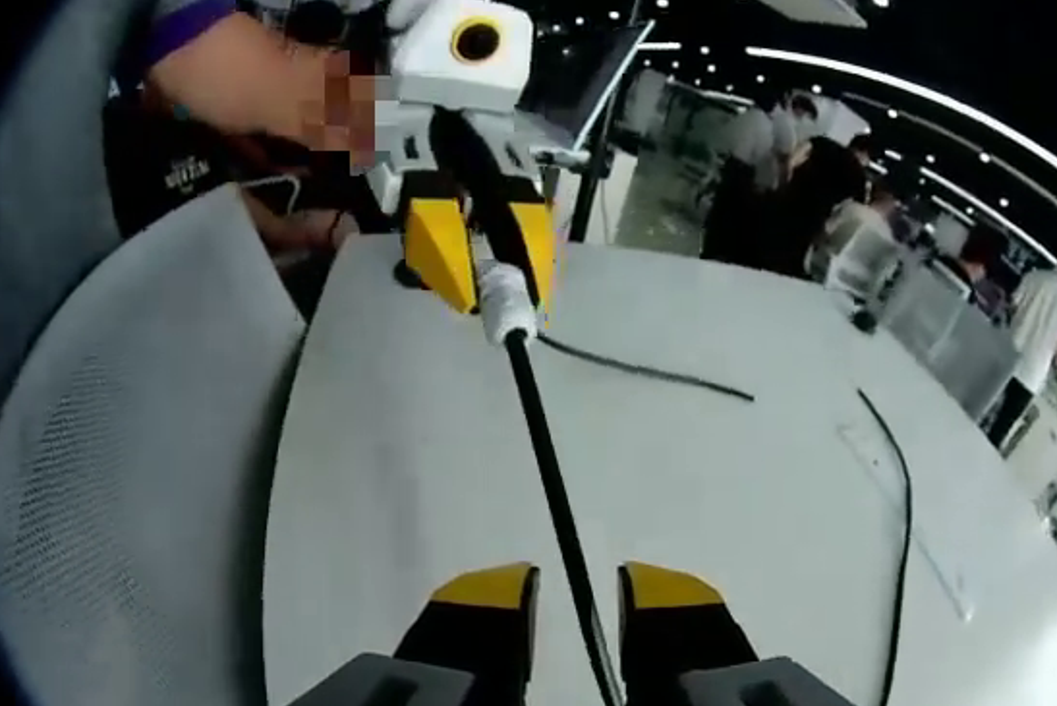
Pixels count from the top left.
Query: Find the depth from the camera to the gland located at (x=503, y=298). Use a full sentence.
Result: The z-distance from the camera to the gland located at (x=503, y=298) is 5.6 inches.
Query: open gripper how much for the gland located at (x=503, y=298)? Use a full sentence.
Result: To fit around the gland located at (x=503, y=298), the fingers should spread 0.7 inches.
